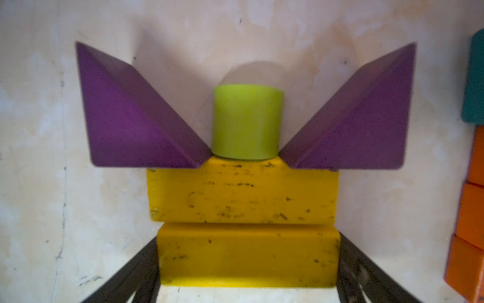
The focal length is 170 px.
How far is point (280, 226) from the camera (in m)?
0.083
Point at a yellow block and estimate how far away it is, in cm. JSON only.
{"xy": [209, 255], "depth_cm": 8.1}
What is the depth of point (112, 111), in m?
0.063
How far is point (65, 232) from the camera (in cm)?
10.2
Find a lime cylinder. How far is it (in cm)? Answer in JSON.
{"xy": [247, 106], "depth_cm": 7.1}
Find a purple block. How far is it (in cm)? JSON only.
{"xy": [353, 135], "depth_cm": 6.2}
